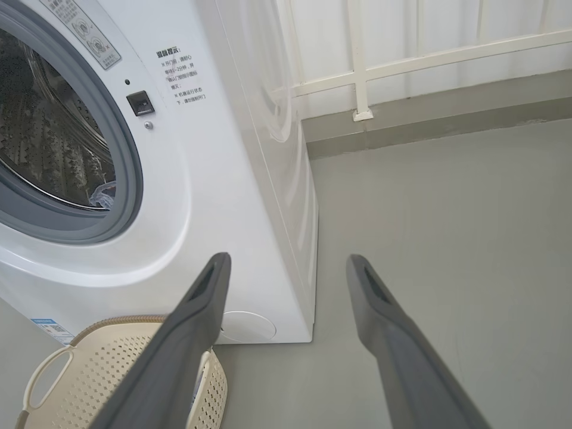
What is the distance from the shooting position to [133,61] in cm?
25.8

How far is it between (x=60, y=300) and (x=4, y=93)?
357mm

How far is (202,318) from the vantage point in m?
0.076

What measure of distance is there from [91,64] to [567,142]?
3.468ft

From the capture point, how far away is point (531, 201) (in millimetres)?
645

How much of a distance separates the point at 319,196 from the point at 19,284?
692 millimetres

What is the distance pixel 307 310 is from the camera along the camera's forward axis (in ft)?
1.600

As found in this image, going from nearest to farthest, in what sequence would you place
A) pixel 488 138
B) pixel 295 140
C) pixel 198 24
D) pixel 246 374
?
pixel 198 24, pixel 246 374, pixel 295 140, pixel 488 138

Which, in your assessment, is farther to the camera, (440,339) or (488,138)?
(488,138)

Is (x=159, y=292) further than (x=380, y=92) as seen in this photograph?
No

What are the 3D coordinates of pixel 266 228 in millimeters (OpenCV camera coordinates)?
(-24, 16, 344)

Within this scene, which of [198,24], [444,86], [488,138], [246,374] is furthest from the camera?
[444,86]

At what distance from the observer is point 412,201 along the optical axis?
29.30 inches

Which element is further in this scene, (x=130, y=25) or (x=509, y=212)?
(x=509, y=212)

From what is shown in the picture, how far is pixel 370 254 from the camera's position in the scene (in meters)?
0.645

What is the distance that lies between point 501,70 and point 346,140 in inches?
22.94

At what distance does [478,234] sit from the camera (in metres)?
0.613

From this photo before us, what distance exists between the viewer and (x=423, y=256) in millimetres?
606

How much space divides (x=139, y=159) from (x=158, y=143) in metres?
0.038

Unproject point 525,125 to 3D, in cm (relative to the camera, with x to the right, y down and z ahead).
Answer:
(71.7, -26.7, 87.5)

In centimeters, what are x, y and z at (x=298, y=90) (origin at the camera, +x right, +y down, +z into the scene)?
(4.1, -42.0, 99.7)

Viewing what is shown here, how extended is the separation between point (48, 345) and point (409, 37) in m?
1.299

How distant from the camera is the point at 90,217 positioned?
0.418m
